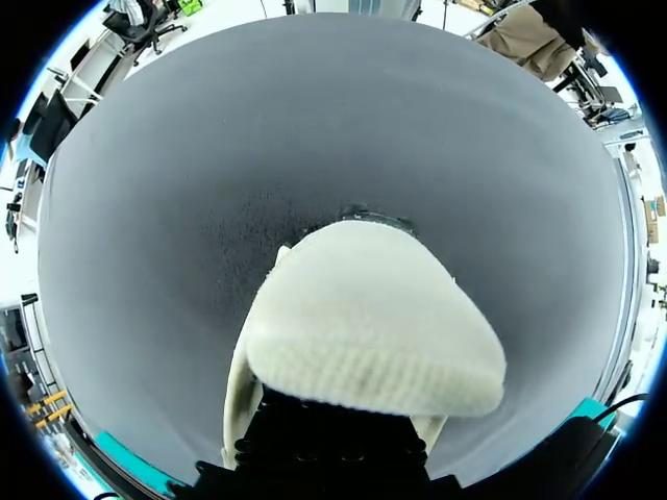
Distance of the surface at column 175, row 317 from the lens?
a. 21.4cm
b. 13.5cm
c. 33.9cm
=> b. 13.5cm
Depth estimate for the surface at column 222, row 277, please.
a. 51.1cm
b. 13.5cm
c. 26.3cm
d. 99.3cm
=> b. 13.5cm
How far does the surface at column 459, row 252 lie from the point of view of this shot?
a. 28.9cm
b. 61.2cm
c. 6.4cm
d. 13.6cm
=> d. 13.6cm
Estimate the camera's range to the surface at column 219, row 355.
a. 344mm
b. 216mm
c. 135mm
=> c. 135mm
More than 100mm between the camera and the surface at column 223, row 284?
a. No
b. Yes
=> b. Yes
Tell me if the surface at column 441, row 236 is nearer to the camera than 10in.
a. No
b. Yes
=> b. Yes
